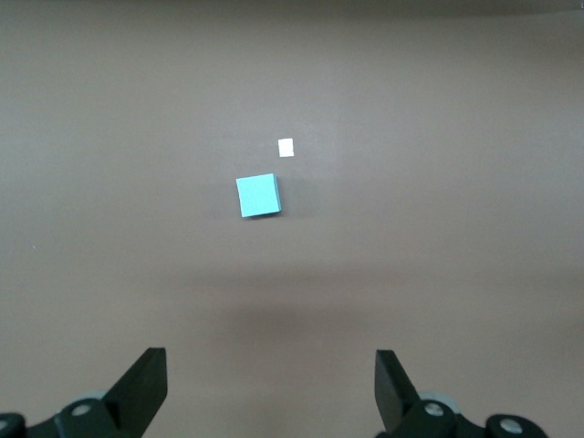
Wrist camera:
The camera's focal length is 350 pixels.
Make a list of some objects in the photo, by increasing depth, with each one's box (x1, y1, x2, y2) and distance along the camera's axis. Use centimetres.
- cyan cube: [235, 173, 281, 217], 55.5 cm
- white square: [278, 139, 294, 157], 60.7 cm

